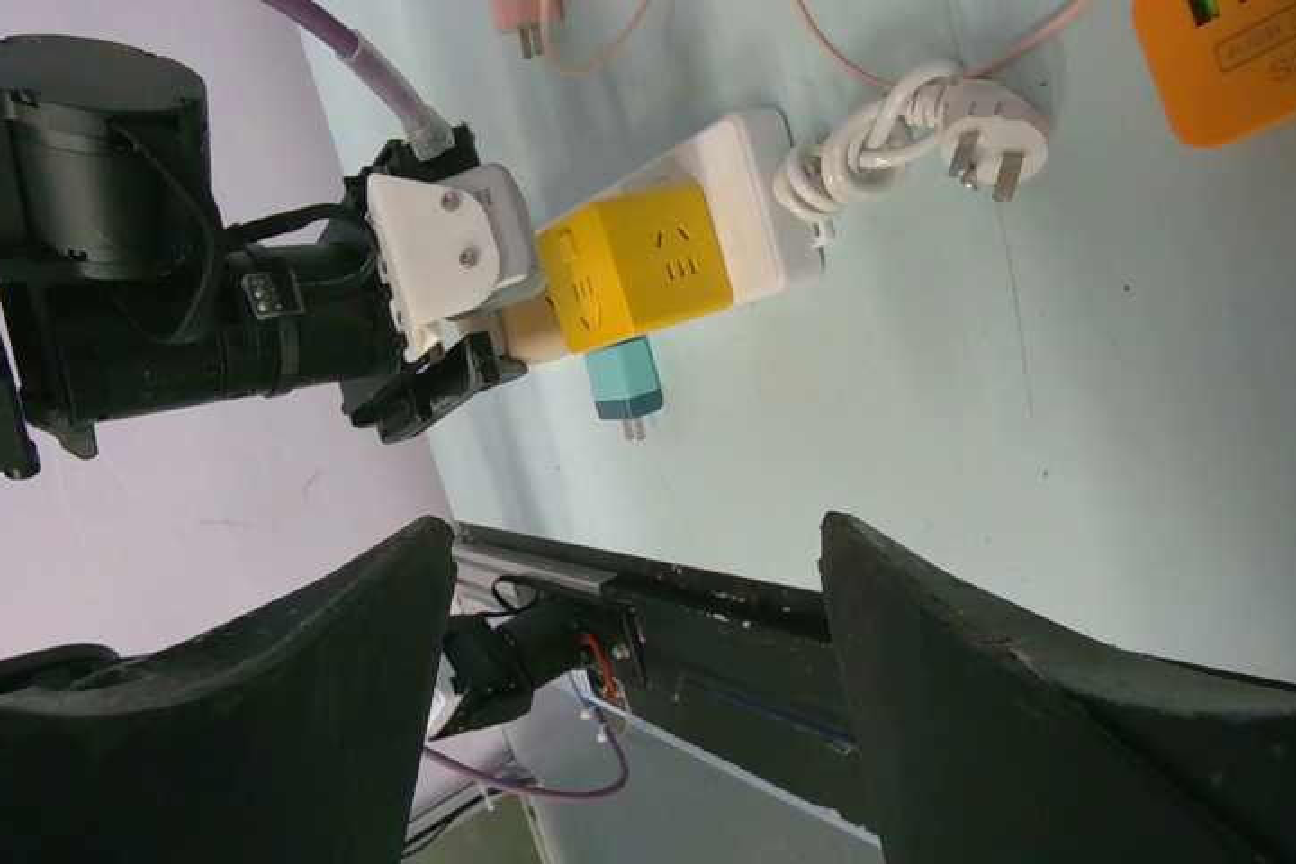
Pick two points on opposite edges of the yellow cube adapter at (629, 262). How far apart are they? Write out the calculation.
True size ~ 5.7 cm
Opposite edges: (611, 198), (650, 330)
Apparent size = sqrt((650 - 611)**2 + (330 - 198)**2) = 138 px
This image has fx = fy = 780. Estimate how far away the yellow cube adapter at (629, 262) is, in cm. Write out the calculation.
Depth = focal length * true size / apparent size = 780 * 5.7 / 138 = 32.2 cm
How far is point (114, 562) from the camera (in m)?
0.75
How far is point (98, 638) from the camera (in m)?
0.74
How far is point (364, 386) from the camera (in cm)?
32.8
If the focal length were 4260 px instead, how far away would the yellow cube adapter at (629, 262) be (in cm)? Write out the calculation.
Depth = focal length * true size / apparent size = 4260 * 5.7 / 138 = 176.0 cm
